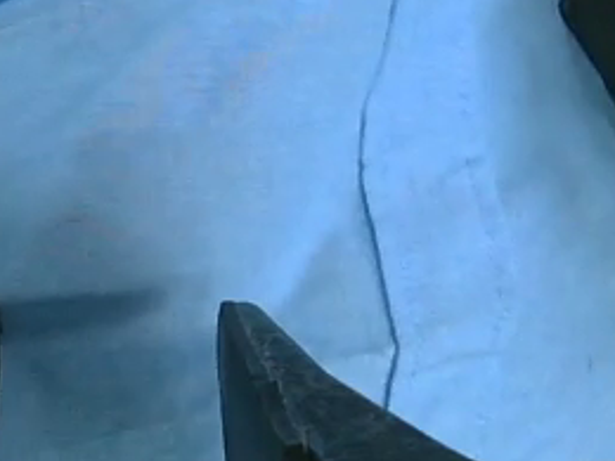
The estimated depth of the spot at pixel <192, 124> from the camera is 16.1 cm.
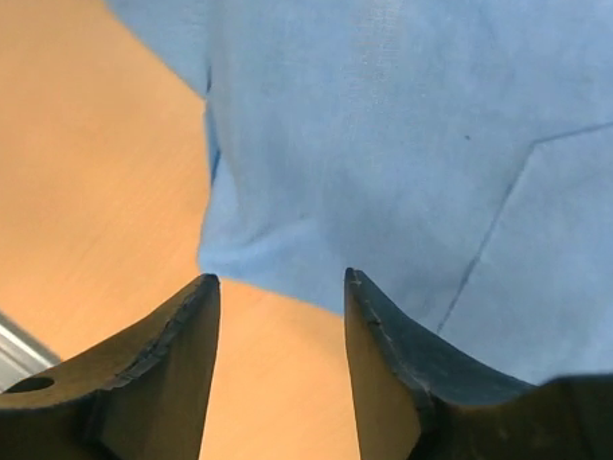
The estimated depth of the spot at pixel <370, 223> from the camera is 19.1 cm.
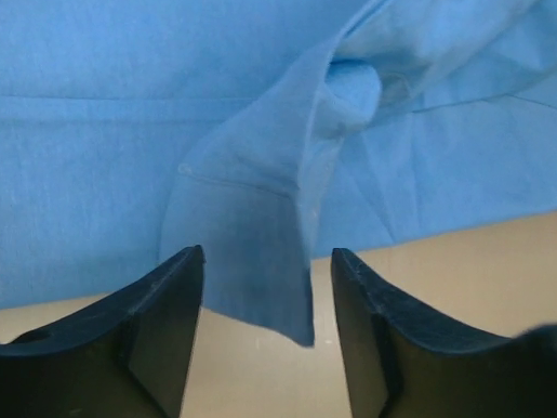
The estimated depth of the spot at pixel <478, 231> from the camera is 25.3 cm.
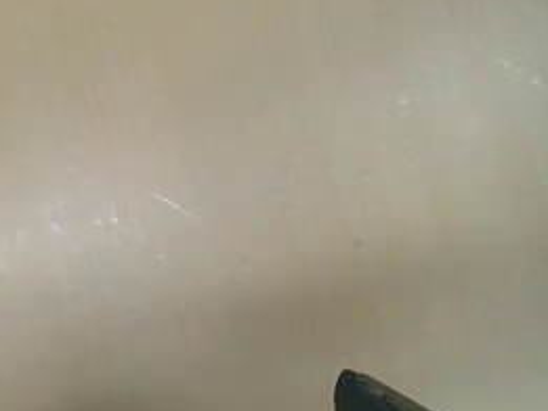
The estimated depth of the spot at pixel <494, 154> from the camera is 26.6 cm.
